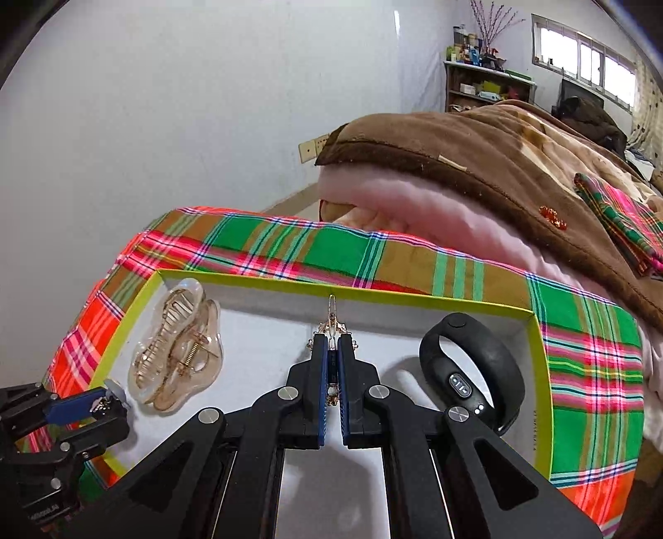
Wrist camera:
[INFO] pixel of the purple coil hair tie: Purple coil hair tie not found
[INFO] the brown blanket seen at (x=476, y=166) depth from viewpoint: 280 millimetres
